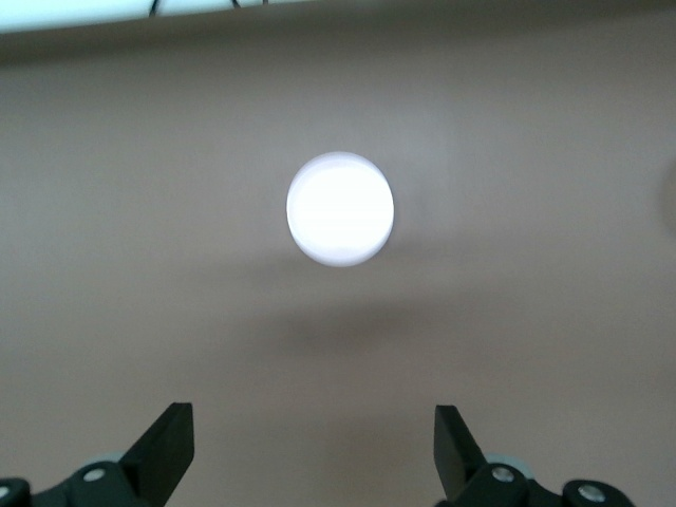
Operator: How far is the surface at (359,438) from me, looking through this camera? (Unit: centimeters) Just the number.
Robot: 52.7
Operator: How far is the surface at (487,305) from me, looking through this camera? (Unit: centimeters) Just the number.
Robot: 50.0
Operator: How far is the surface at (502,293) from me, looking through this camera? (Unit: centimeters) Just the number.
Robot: 49.7
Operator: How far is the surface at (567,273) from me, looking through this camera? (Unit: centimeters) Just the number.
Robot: 49.2
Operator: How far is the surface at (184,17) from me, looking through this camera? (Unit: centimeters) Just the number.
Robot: 46.5
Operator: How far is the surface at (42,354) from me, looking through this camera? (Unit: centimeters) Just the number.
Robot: 52.4
